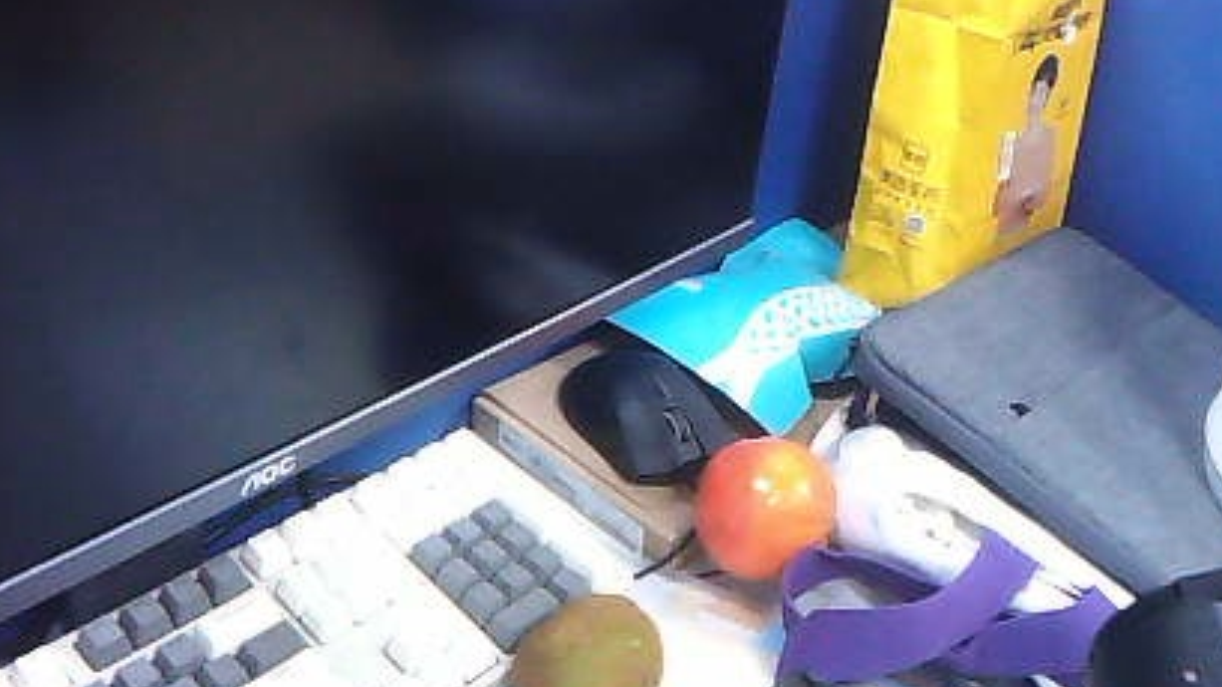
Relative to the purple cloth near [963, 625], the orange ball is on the left in the image.
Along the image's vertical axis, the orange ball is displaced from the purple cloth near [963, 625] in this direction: up.
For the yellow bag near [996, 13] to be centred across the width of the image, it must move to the left.
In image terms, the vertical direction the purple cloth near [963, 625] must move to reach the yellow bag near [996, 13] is up.
